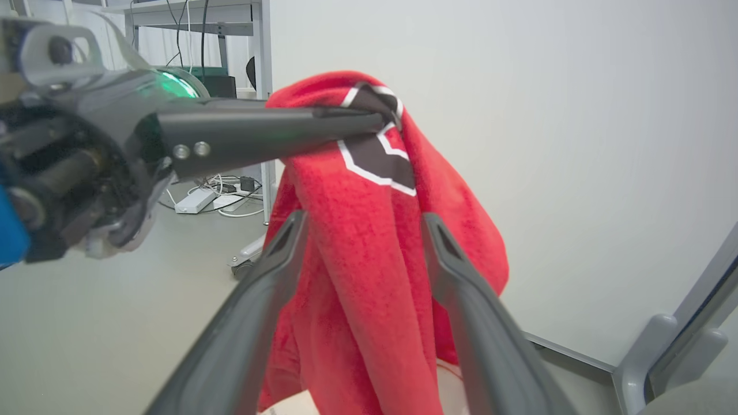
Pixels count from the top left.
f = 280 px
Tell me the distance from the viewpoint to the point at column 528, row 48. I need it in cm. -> 45.7 centimeters
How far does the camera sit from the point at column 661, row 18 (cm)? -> 36.6 centimeters
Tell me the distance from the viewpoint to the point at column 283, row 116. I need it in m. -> 0.092 meters
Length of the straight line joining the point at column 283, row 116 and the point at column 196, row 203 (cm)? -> 127.0 centimeters
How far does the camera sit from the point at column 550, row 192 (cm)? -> 51.6 centimeters
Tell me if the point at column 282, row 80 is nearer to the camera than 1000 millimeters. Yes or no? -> yes
